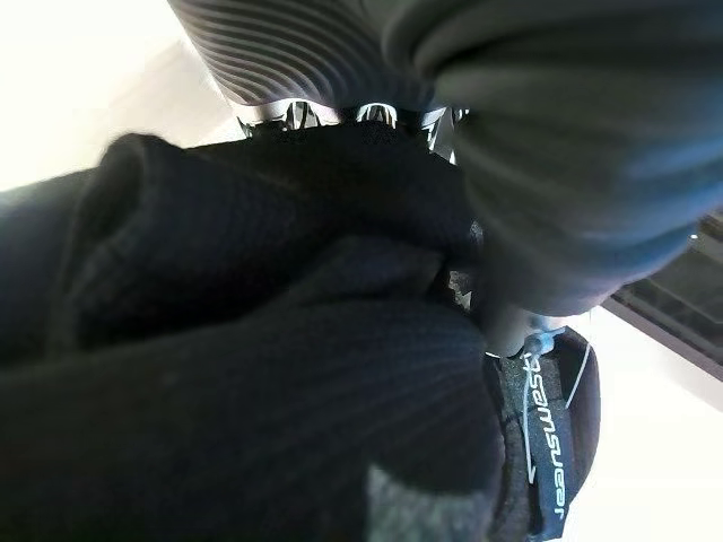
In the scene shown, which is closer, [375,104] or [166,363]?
[166,363]

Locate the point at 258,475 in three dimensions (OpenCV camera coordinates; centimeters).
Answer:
(-1.7, 2.9, 5.6)

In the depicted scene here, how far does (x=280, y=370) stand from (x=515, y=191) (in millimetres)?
59

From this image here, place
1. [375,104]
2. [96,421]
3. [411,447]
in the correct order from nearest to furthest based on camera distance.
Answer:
1. [96,421]
2. [411,447]
3. [375,104]

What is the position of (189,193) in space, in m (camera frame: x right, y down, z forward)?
(-0.033, -0.018, 0.065)

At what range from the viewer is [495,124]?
68 millimetres

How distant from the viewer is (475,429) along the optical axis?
8.2cm

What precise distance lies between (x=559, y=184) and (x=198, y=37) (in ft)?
0.265

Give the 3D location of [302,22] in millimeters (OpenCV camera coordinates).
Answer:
(-12, -49, 64)

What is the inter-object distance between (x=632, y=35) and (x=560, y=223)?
0.110ft

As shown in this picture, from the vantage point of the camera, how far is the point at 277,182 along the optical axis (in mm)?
90

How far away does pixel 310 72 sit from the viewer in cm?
8.3

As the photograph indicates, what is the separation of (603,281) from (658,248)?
0.040 feet

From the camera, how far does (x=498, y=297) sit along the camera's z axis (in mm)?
103

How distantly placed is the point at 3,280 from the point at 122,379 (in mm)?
31

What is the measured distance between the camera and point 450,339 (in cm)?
8.6

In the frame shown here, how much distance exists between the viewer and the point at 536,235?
0.261 feet

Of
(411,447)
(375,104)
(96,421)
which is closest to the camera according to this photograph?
(96,421)

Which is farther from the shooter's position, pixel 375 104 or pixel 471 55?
pixel 375 104

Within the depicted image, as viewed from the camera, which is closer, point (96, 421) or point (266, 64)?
point (96, 421)

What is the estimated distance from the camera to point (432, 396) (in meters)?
0.078

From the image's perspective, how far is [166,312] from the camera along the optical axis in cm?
6.8

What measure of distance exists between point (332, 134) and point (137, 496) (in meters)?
0.096
